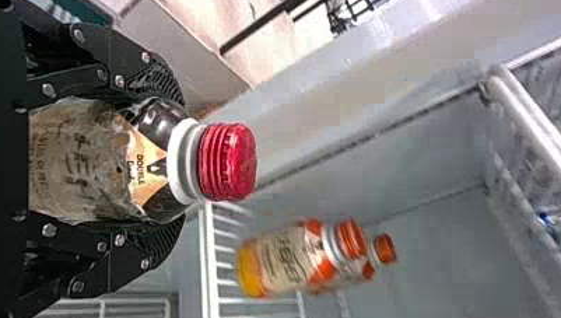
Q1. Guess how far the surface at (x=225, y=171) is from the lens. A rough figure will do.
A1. It's 13 centimetres away.

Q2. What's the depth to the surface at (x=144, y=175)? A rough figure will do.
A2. Roughly 13 centimetres from the viewpoint.

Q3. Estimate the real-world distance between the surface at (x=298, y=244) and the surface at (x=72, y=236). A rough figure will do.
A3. Close to 21 centimetres.

